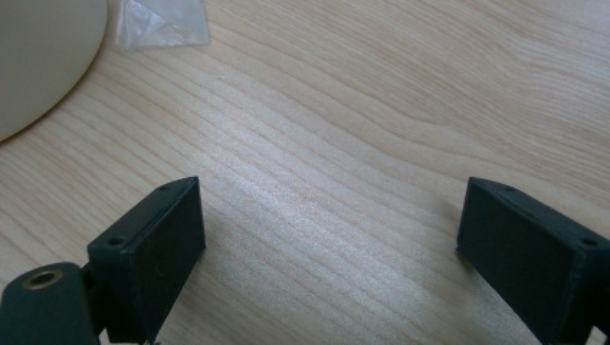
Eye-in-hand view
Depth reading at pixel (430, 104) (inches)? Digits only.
4.8
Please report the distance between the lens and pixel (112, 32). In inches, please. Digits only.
5.3
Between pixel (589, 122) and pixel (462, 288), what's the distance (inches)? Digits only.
3.3
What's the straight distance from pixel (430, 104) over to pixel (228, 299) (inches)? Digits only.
4.0
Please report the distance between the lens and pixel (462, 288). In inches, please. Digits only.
3.8
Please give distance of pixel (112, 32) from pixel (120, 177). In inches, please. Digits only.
2.7
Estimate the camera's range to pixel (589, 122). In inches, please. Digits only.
4.6
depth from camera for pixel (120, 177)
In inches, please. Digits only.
4.3
